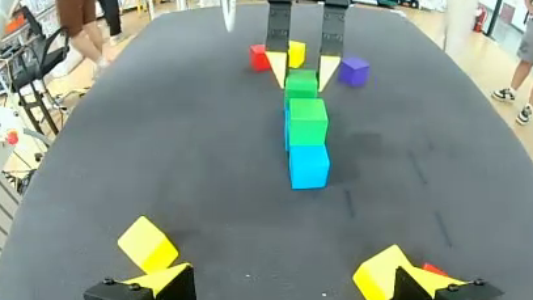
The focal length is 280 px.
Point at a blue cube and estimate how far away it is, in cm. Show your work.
Location: (309, 160)
Edge pixels: (309, 146), (309, 187)
Span in pixels = 187 - 146 = 41 px
True span ≈ 3.6 cm
Depth = focal length * true span / span in pixels = 280 * 3.6 / 41 = 24.6 cm
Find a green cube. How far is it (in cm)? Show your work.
Location: (309, 115)
Edge pixels: (290, 122), (328, 122)
Span in pixels = 328 - 290 = 38 px
True span ≈ 3.0 cm
Depth = focal length * true span / span in pixels = 280 * 3.0 / 38 = 22.1 cm
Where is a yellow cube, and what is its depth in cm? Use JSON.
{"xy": [143, 243], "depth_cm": 16.7}
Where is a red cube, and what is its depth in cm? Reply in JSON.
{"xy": [257, 59], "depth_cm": 36.6}
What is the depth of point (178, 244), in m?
0.201
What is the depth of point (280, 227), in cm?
21.9
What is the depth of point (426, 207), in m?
0.238
